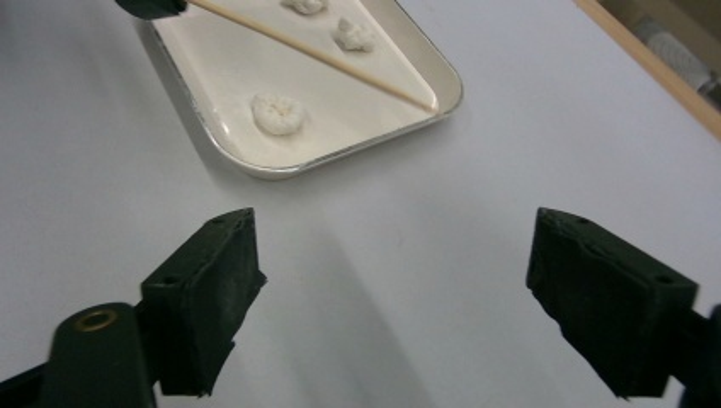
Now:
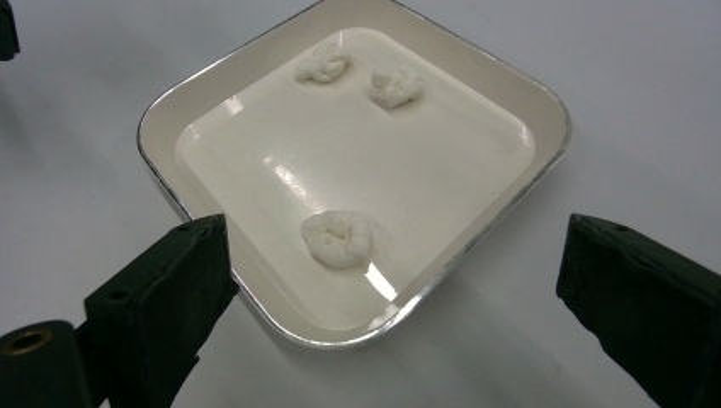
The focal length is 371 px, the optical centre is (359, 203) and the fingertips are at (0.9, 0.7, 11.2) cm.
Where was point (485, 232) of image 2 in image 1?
[382, 137]
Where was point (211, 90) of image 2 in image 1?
out of view
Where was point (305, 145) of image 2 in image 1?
[272, 50]
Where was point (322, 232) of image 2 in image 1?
[267, 105]
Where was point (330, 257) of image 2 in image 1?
[268, 122]
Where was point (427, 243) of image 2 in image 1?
[340, 141]
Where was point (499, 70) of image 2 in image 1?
[432, 55]
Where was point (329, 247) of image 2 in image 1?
[269, 114]
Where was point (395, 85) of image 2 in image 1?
[354, 33]
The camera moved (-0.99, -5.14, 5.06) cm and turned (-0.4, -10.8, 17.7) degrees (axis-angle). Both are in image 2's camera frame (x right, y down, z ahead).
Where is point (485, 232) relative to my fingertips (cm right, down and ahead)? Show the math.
In image 1: (382, 137)
Lens distortion: small
Corrected for the turn = (382, 137) rotated by (0.4, 10.8, -17.7) degrees = (430, 118)
Disparity in y = 118 − 232 = -114 px
Pixels from centre = 118 − 203 = -85 px
Depth = (focal length × move down − pixels from centre × move ahead) / disparity = (371 × (-5.14) − (-85) × 5.06) / (-114) = (-1906.94 − (-430.1)) / (-114) = -1476.84 / (-114) = 13.0 cm
Right of the camera = (x − centre x) × depth / focal length = (485 − 359) × 13.0 / 371 = 4.4 cm
Down from the camera = (y − centre y) × depth / focal length = (232 − 203) × 13.0 / 371 = 1.0 cm
From the fingertips = (right, down, depth) − fingertips = (4.4, 1.0, 13.0) − (0.9, 0.7, 11.2) = (3.5, 0.3, 1.8) cm
Between the fingers? no
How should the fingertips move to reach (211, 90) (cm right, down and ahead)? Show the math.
In image 1: out of view, so can't triangulate
Depth by eye ≈ 18.7 cm
Right of the camera = (x − centre x) × depth / focal length = (211 − 359) × 18.7 / 371 = -7.5 cm
Down from the camera = (y − centre y) × depth / focal length = (90 − 203) × 18.7 / 371 = -5.7 cm
From the fingertips = (right, down, depth) − fingertips = (-7.5, -5.7, 18.7) − (0.9, 0.7, 11.2) = (-8.4, -6.4, 7.5) cm
Between the fingers? no
